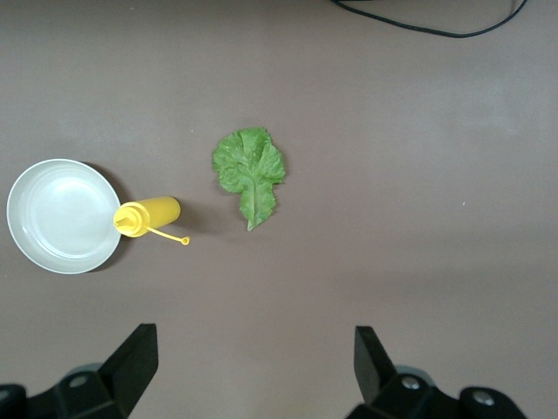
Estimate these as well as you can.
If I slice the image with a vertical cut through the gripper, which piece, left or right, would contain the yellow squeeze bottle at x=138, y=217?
Left
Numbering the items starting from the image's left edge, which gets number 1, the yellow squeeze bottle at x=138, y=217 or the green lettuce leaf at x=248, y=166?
The yellow squeeze bottle
